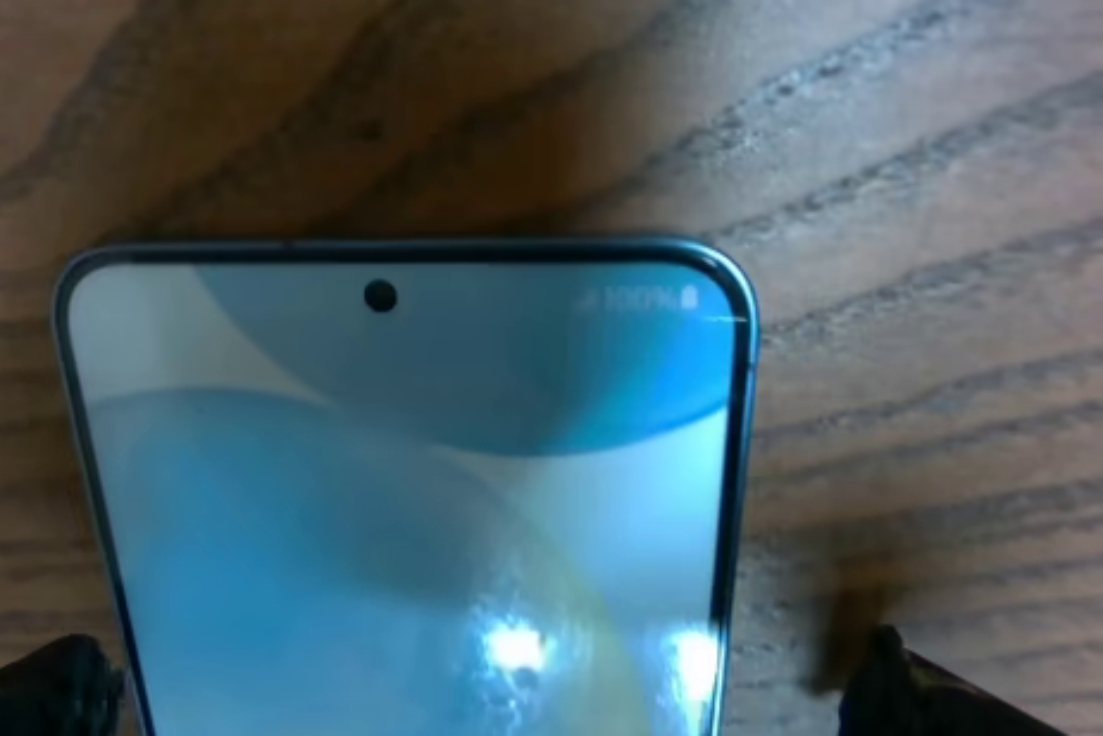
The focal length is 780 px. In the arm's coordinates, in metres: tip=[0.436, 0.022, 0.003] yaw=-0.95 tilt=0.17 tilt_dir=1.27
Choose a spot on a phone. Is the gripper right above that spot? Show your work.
Phone: at (418, 549)
Going straight down, the gripper lands at: (485, 666)
Offset right in the picture ≈ -0.008 m
Offset up in the picture ≈ 0.016 m
Picture right, in the arm's axes = (cos(yaw), sin(yaw)) = (cos(-0.95), sin(-0.95)) = (0.582, -0.813)
Picture up, in the arm's axes = (-sin(yaw), cos(yaw)) = (0.813, 0.582)
Move = offset right × picture right + offset up × picture up = -0.008 × (0.582, -0.813) + 0.016 × (0.813, 0.582) = (0.008, 0.016) m
New position = tip + move = (0.436, 0.022) + (0.008, 0.016) = (0.444, 0.038) m
Distance to move = √(0.008² + 0.016²) = 0.018 m
Lined up (within 0.02 m)? 0.018 < 0.02, so yes
